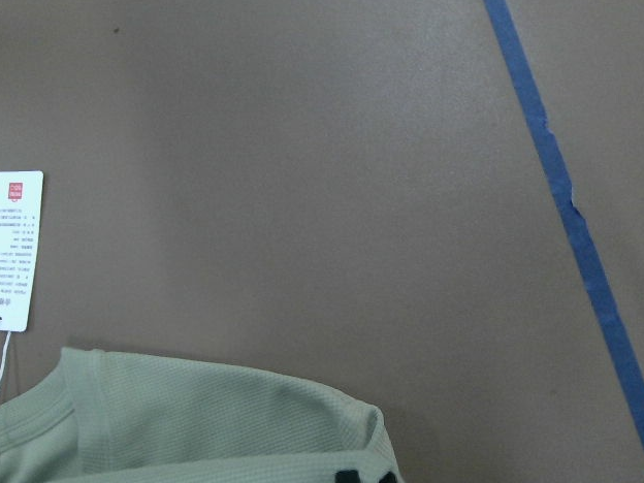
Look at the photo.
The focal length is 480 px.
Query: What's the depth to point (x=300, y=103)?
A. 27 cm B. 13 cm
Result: A
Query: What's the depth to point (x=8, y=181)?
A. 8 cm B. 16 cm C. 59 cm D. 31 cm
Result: D
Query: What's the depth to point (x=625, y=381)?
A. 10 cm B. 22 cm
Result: B
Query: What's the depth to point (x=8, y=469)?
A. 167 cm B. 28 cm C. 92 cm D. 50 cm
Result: B
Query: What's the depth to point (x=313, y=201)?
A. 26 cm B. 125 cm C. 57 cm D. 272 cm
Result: A
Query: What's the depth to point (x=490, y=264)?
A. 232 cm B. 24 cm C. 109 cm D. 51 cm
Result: B
